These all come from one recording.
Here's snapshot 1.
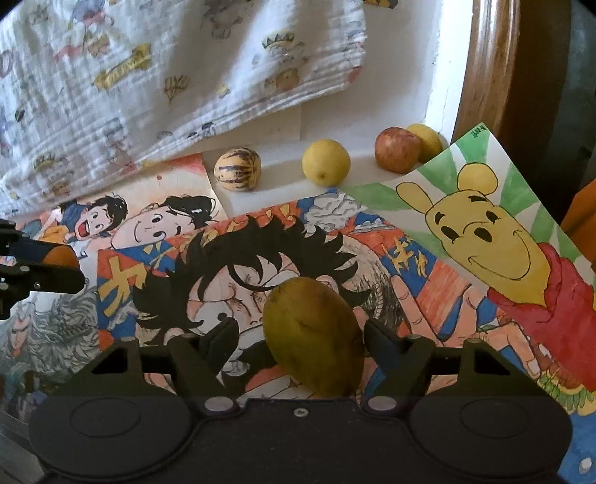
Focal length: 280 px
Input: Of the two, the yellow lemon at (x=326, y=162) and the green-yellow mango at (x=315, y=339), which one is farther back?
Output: the yellow lemon
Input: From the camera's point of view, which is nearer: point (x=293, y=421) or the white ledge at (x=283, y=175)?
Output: point (x=293, y=421)
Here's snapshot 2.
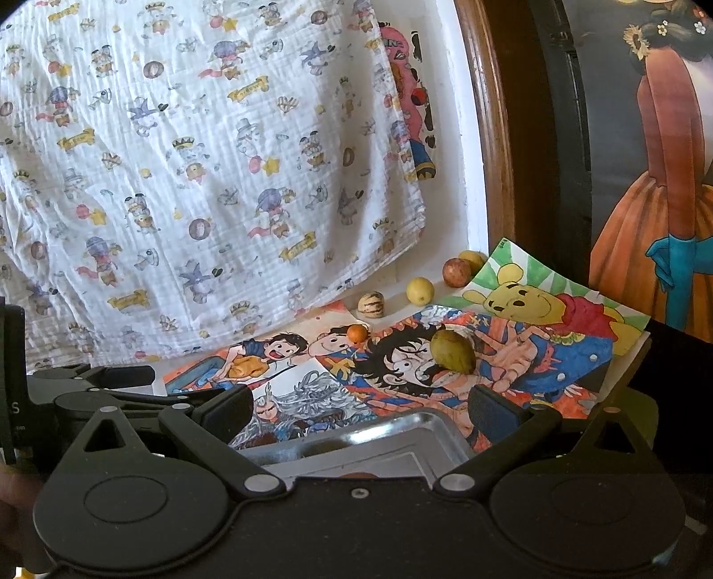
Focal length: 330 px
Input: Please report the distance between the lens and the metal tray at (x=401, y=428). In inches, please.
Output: about 14.6 inches
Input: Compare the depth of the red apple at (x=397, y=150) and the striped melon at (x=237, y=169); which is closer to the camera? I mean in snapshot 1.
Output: the striped melon
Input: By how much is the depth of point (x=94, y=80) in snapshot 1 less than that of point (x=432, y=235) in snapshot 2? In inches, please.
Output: 22.0 inches
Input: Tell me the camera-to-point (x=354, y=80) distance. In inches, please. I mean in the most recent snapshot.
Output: about 20.5 inches
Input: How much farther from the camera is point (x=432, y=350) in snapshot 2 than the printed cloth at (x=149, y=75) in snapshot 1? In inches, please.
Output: 10.1 inches
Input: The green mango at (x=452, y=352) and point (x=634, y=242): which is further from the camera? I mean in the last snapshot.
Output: point (x=634, y=242)
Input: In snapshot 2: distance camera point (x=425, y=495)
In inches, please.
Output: about 2.1 inches
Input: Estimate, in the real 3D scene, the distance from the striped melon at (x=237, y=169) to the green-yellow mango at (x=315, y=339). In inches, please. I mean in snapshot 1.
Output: about 8.5 inches
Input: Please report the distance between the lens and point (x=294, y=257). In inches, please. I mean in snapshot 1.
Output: about 9.3 inches
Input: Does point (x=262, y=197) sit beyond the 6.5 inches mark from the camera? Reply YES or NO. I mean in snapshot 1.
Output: YES
